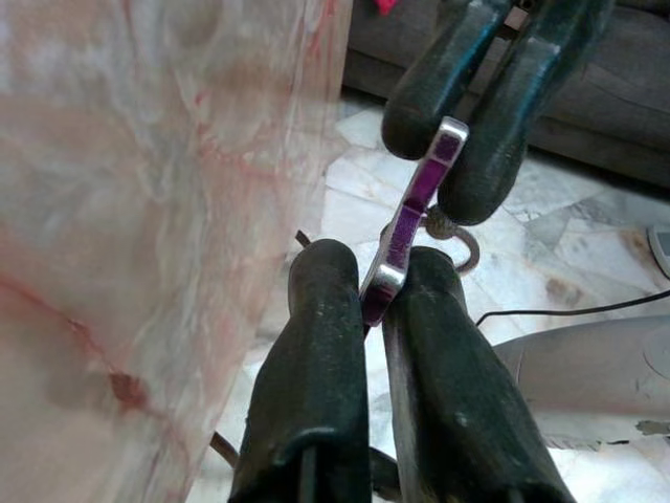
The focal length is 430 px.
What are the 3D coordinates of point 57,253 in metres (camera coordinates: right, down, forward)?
(-0.125, 0.000, 0.187)

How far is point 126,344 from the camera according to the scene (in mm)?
264

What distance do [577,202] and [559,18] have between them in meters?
1.371

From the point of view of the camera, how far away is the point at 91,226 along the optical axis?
20.7 cm

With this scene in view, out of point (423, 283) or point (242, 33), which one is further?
point (242, 33)

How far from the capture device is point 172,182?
0.911 ft

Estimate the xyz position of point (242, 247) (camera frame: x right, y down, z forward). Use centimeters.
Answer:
(-10.8, -0.6, 47.4)

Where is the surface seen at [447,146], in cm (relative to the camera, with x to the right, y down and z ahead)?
(2.3, -2.2, 8.8)

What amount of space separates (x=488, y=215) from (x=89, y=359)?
8.81 inches

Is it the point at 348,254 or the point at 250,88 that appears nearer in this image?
the point at 348,254

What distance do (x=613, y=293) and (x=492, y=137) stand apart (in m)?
1.237

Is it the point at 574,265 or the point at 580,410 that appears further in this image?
the point at 574,265

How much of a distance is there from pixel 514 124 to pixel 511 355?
1.016 ft

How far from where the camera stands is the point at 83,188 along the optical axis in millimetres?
195

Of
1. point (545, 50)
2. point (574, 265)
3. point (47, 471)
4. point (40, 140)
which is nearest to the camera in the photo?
point (545, 50)

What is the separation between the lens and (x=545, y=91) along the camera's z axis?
0.353 ft

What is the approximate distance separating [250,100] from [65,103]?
0.733ft

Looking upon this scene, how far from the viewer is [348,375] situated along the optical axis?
6.2 cm

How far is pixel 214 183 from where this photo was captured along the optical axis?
34.8 cm

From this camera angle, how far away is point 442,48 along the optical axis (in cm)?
10.6

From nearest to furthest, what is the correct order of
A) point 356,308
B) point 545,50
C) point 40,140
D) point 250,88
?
point 356,308 → point 545,50 → point 40,140 → point 250,88

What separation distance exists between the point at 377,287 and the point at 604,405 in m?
0.286

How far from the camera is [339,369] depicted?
6.2 cm
